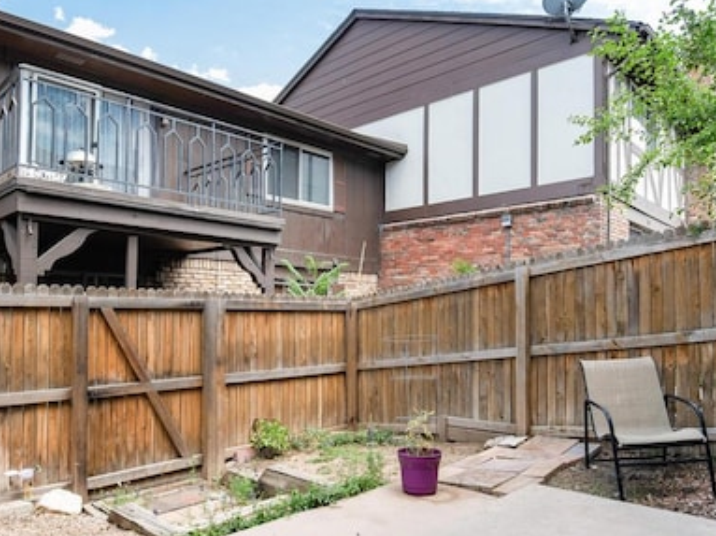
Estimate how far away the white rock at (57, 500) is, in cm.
466.8
